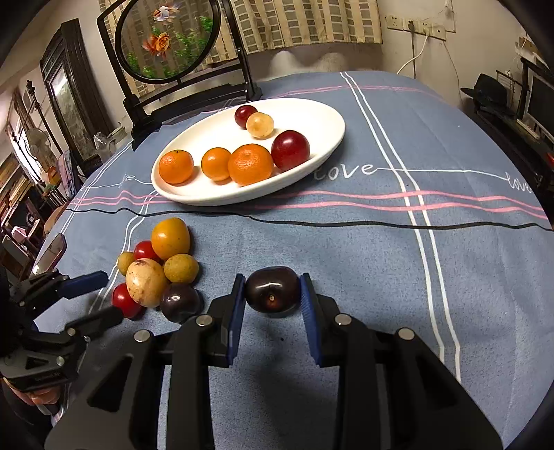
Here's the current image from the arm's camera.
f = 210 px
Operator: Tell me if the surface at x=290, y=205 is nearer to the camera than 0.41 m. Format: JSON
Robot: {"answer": true}
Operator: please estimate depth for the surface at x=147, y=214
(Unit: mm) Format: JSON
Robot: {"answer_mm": 238}
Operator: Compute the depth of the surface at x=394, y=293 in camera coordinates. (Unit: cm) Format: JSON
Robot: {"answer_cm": 11.8}
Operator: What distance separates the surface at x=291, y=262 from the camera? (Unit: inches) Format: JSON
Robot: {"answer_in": 5.8}
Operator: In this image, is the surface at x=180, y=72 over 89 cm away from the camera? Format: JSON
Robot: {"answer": false}
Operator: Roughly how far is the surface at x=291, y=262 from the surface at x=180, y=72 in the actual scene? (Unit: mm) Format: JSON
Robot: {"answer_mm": 511}
